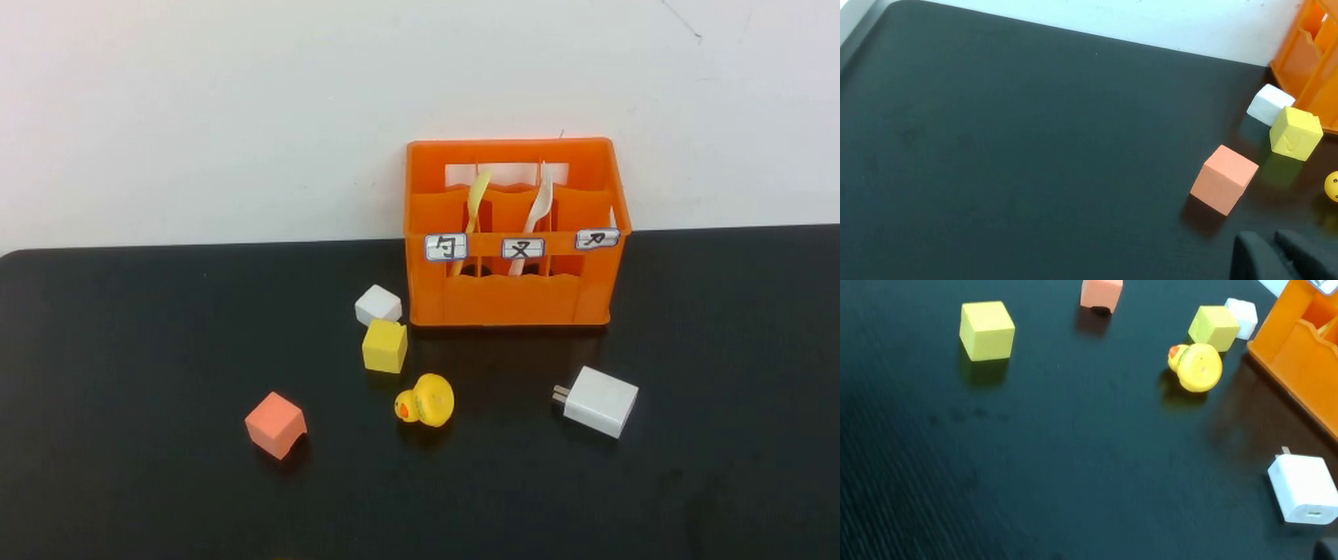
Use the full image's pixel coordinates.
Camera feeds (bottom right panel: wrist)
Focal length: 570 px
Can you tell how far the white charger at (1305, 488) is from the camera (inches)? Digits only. 19.1
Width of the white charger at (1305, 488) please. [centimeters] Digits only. 5.2
